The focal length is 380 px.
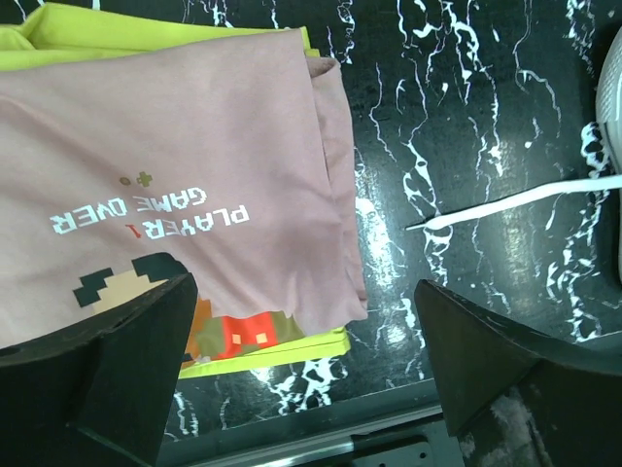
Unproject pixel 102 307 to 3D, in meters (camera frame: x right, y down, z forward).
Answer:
(-0.148, 0.050, 0.265)

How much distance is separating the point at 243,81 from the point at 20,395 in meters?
0.233

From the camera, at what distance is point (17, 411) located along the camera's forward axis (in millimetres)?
60

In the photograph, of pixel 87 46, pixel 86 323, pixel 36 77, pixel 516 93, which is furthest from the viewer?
pixel 516 93

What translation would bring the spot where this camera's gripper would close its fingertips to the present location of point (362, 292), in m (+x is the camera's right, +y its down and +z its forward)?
(0.041, 0.023, 0.141)

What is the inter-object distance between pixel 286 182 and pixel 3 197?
18.5cm

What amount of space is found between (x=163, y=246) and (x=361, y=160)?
0.171m

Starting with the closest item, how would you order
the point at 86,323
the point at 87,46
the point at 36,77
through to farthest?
1. the point at 86,323
2. the point at 36,77
3. the point at 87,46

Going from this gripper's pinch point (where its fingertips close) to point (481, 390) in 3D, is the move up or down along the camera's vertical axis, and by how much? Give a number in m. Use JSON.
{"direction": "down", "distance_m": 0.018}

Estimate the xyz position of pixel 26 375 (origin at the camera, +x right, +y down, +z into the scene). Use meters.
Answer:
(-0.047, 0.023, 0.061)

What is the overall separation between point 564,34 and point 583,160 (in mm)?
108

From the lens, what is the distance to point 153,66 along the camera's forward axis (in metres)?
0.250

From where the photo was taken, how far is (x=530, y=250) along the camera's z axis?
1.130 ft

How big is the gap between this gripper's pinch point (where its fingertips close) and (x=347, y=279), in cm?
11.7

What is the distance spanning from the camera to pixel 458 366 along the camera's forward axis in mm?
106

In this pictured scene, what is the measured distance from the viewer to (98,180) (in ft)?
0.846

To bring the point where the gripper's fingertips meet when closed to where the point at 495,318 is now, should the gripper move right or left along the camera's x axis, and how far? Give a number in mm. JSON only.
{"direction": "right", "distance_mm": 51}

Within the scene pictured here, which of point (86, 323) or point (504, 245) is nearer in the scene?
point (86, 323)

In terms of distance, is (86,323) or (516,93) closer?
(86,323)

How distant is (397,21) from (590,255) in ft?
0.898

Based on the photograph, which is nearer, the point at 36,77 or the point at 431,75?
the point at 36,77

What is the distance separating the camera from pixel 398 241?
1.093 ft

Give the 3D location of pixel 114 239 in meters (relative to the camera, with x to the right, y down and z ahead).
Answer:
(-0.139, 0.002, 0.265)

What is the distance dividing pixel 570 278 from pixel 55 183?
0.433 metres

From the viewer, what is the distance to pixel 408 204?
1.079ft

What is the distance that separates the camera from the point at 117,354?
90 mm

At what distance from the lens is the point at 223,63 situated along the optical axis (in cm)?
25.1
